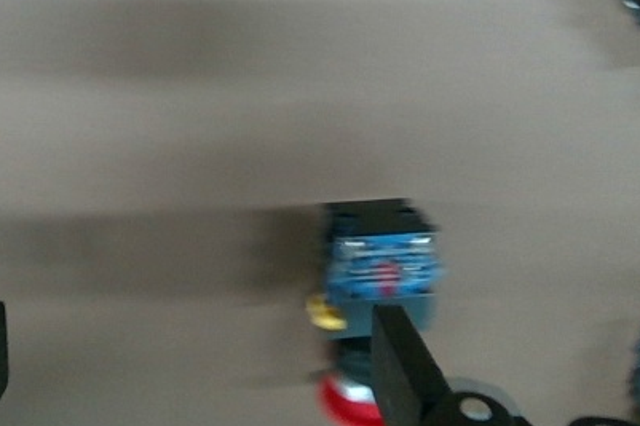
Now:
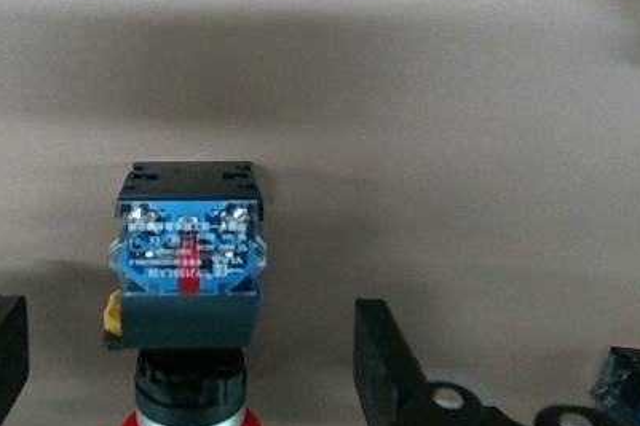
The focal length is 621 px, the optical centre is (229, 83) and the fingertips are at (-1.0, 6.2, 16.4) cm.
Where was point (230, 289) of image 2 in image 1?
[418, 292]
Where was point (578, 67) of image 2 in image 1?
[630, 122]
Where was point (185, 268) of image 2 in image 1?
[386, 280]
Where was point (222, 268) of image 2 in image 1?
[413, 279]
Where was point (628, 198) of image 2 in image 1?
out of view
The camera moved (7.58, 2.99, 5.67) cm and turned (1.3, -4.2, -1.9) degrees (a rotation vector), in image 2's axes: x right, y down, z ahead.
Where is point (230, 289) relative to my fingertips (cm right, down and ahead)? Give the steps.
In image 1: (418, 292)
Lens distortion: small
Corrected for the turn = (418, 292) rotated by (-1.3, 4.2, 1.9) degrees = (463, 320)
Shift in x = 463 − 230 = 233 px
Pixels from centre = 463 − 229 = 234 px
Depth = (focal length × move right − pixels from centre × move ahead) ÷ shift = (621 × 7.58 − 234 × 5.67) ÷ 233 = (4707.18 − 1326.78) ÷ 233 = 3380.4 ÷ 233 = 14.5 cm
Right of the camera = (x − centre x) × depth ÷ focal length = (230 − 229) × 14.5 ÷ 621 = 0.0 cm
Down from the camera = (y − centre y) × depth ÷ focal length = (289 − 83) × 14.5 ÷ 621 = 4.8 cm
From the fingertips = (right, down, depth) − fingertips = (0.0, 4.8, 14.5) − (-1.0, 6.2, 16.4) = (1.0, -1.4, -1.9) cm
Between the fingers? maybe
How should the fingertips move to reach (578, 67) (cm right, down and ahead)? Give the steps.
In image 1: (630, 122)
Lens distortion: small
Corrected for the turn = (630, 122) rotated by (-1.3, 4.2, 1.9) degrees = (697, 153)
Shift in x = 697 − 578 = 119 px
Pixels from centre = 697 − 229 = 468 px
Depth = (focal length × move right − pixels from centre × move ahead) ÷ shift = (621 × 7.58 − 468 × 5.67) ÷ 119 = (4707.18 − 2653.56) ÷ 119 = 2053.62 ÷ 119 = 17.3 cm
Right of the camera = (x − centre x) × depth ÷ focal length = (578 − 229) × 17.3 ÷ 621 = 9.7 cm
Down from the camera = (y − centre y) × depth ÷ focal length = (67 − 83) × 17.3 ÷ 621 = -0.4 cm
From the fingertips = (right, down, depth) − fingertips = (9.7, -0.4, 17.3) − (-1.0, 6.2, 16.4) = (10.7, -6.6, 0.9) cm
Between the fingers? no
